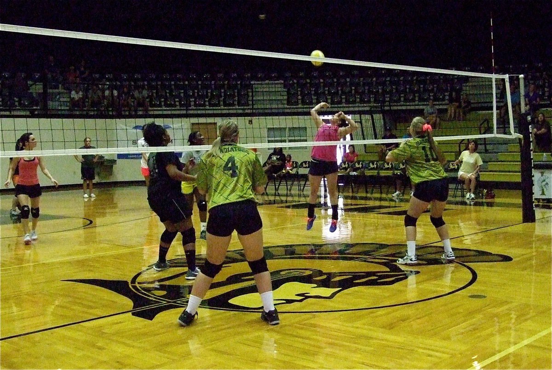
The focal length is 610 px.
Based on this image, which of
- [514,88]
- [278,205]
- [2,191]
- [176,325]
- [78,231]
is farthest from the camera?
[2,191]

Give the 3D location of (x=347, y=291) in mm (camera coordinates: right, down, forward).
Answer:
(705, 1046, 5980)

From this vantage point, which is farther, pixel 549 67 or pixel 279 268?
pixel 549 67

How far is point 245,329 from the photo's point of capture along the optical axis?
15.9 feet

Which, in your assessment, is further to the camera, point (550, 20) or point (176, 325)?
point (550, 20)

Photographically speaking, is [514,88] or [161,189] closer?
[161,189]

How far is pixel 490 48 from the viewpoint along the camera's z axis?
20.8 m

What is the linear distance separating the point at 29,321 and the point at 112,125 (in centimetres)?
1845

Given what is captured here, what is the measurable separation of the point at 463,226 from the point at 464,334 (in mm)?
5972

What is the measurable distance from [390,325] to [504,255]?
11.2ft

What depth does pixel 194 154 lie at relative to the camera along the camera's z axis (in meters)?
9.00

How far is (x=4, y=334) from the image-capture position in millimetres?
4891

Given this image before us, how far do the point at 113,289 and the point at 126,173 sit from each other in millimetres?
20005

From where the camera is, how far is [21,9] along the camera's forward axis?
21.0 metres

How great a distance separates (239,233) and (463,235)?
5455 mm

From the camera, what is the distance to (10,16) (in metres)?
20.8

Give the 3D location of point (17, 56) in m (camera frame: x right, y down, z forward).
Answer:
(-9.35, -4.63, 22.09)

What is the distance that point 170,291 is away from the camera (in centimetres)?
619

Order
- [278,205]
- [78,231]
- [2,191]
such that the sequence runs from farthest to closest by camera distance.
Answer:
[2,191], [278,205], [78,231]

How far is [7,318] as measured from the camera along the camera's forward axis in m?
5.37

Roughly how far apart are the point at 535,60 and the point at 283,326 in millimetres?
18298

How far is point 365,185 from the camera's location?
17.3 meters

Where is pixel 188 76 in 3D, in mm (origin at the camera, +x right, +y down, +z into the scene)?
(-3289, -4074, 22906)
